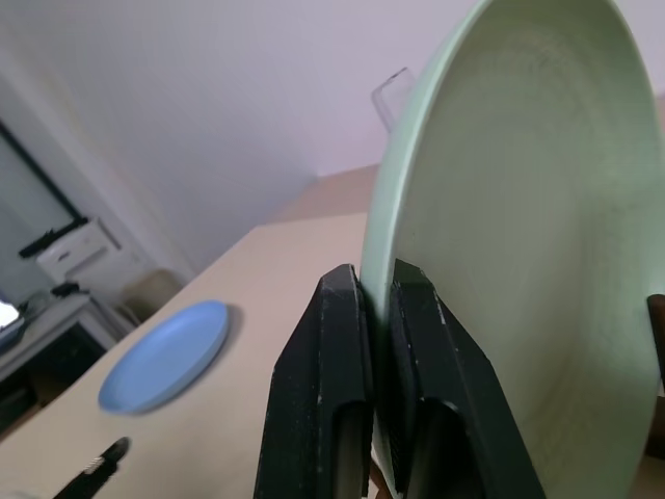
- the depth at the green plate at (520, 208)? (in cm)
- 14.7 centimetres
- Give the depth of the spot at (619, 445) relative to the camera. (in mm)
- 156 millimetres
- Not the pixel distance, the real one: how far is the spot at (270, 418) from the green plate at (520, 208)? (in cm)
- 12.2 centimetres
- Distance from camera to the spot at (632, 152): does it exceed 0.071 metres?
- Yes
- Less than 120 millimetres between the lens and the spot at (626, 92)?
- No
